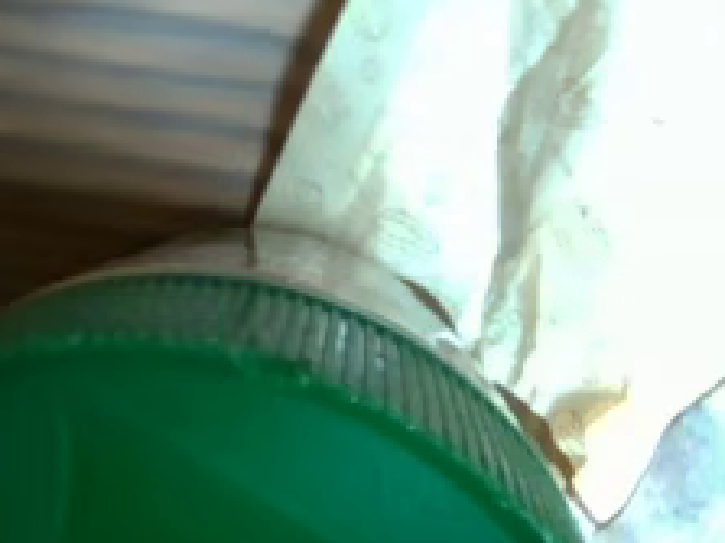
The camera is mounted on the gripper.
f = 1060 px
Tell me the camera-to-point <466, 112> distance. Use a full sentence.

Along the camera's viewing axis, point <466, 112> is 0.145 m out.

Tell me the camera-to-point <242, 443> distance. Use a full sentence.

Along the camera's viewing axis, point <242, 443> is 0.064 m out.

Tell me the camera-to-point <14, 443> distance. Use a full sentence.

Along the camera's viewing axis, point <14, 443> is 0.062 m out.

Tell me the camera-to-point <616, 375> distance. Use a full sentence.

Along the camera's viewing axis, point <616, 375> is 0.165 m out.

